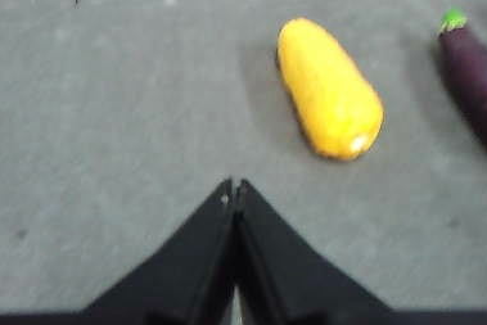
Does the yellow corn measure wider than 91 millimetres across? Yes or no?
No.
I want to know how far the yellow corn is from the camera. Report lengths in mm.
329
